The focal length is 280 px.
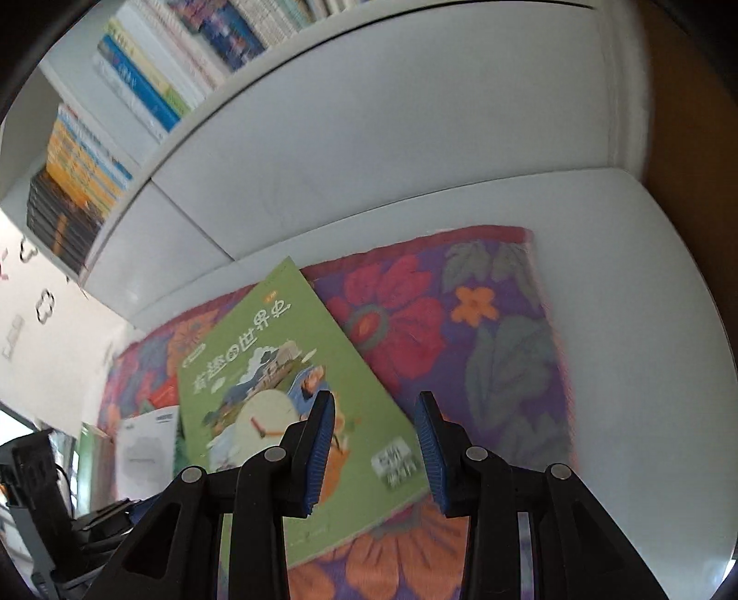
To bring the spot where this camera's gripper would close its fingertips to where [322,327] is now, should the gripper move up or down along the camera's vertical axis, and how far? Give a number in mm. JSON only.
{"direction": "up", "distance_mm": 36}

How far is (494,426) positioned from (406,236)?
16.3 cm

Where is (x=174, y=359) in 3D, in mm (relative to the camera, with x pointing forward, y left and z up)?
(284, 240, -40)

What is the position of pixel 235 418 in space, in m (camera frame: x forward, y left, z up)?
(0.178, 0.097, -0.066)

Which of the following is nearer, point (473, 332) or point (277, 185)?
point (473, 332)

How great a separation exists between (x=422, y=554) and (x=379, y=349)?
11.4cm

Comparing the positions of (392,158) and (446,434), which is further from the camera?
(392,158)

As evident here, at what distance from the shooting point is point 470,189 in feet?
0.741

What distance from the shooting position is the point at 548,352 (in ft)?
0.415

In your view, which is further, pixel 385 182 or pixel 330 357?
pixel 385 182

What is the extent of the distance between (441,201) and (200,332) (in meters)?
0.288

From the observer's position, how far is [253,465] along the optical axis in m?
0.072

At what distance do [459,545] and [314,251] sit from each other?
0.265 meters

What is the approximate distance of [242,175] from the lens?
0.239 meters

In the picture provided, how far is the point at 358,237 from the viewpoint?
0.826 ft

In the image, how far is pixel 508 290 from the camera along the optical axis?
5.92 inches

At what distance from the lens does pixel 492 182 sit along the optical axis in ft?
0.724

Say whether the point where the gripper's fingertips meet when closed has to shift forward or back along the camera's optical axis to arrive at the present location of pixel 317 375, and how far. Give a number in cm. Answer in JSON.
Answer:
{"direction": "forward", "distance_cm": 3.9}

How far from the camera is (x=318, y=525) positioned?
4.58 inches

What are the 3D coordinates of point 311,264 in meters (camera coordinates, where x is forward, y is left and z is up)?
(0.261, 0.057, 0.059)

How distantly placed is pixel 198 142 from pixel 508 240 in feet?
0.961

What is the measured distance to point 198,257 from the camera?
0.347 metres

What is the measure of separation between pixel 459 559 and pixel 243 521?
0.100m

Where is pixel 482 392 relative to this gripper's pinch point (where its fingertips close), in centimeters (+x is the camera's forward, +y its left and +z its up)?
(0.0, -5.3, 0.4)

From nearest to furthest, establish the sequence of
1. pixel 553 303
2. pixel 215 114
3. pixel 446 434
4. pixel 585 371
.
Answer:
pixel 446 434 → pixel 585 371 → pixel 553 303 → pixel 215 114

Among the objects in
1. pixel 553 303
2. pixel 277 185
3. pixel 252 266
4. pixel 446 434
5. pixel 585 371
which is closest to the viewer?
pixel 446 434

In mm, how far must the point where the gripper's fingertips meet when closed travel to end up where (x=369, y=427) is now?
16
